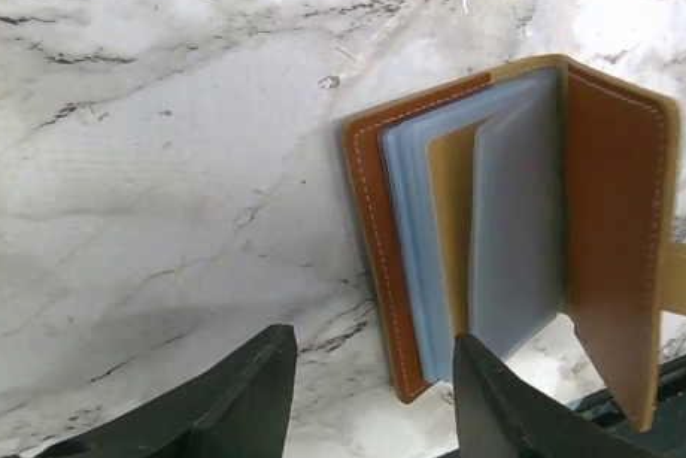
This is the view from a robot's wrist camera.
Query: If the wallet at pixel <513, 185> stays put, which way does the brown card holder at pixel <625, 270> go to reach it, right or left? Answer in JSON.
Result: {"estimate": "left"}
Query: relative to the brown card holder at pixel <625, 270>, is the wallet at pixel <513, 185> down or up in the photo
Answer in JSON.
Result: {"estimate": "up"}
Query: Advancing 5 cm: do the gripper fingertips stop short of the brown card holder at pixel <625, 270>? Answer in JSON.
Result: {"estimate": false}
